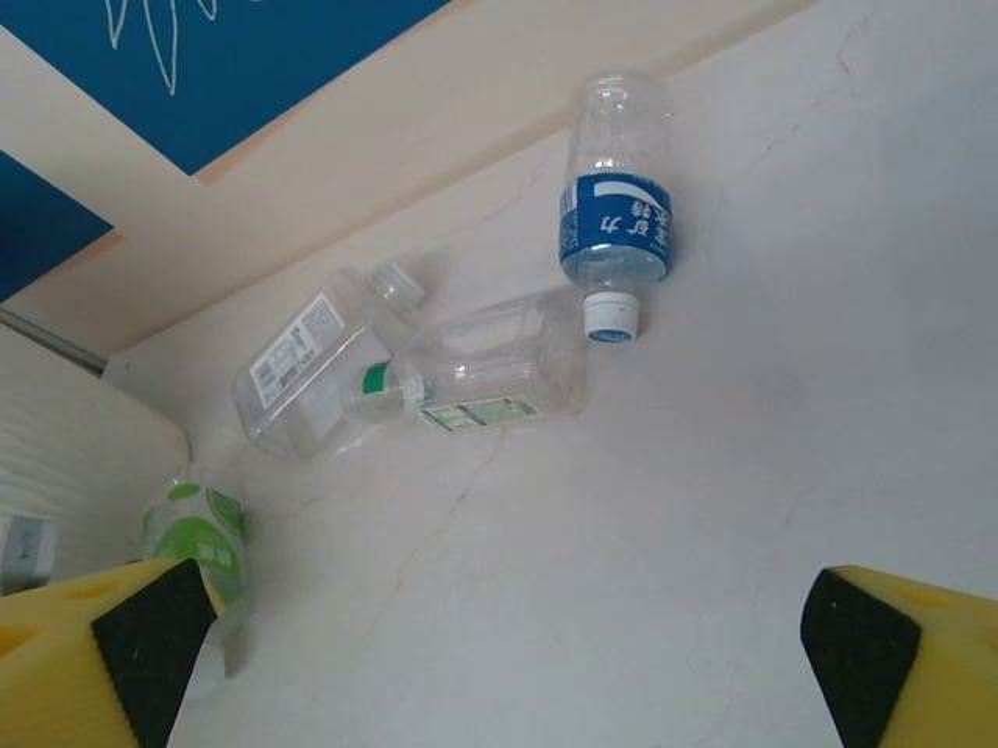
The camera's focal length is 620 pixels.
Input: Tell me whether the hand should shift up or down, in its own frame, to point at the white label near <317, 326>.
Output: Shift down.
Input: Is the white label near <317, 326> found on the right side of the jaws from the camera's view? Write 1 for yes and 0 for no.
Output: 0
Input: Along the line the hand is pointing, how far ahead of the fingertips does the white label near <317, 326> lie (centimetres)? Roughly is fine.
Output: 35cm forward.
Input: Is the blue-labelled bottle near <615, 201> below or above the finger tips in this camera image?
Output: The blue-labelled bottle near <615, 201> appears above the finger tips in the camera image.
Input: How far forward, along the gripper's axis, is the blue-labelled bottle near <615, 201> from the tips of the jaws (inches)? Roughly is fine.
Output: 11in.
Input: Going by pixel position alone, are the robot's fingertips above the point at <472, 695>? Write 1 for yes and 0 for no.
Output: 1.
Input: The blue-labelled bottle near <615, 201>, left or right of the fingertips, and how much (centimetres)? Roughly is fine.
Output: About 6cm right.
